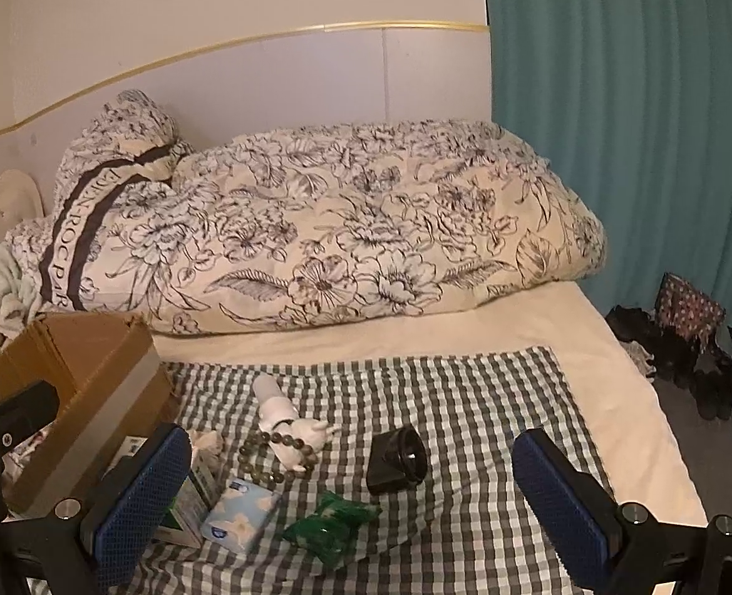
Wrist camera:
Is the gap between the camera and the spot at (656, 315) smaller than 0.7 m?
No

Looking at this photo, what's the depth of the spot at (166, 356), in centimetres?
It's 57.1 cm away.

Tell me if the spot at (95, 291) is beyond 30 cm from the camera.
Yes

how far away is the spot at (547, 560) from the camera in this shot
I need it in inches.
Approximately 10.1 in.

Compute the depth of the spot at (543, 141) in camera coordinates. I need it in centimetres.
Around 115.3 cm.

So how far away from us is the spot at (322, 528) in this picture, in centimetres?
It's about 29.7 cm away.

